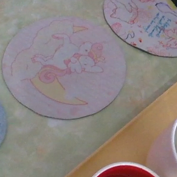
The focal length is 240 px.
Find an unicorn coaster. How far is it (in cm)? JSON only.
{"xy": [63, 67], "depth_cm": 34.6}
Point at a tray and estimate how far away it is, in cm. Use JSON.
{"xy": [140, 135], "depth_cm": 31.3}
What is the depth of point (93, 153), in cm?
28.1
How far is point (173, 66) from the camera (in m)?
0.380
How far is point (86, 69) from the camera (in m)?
0.350
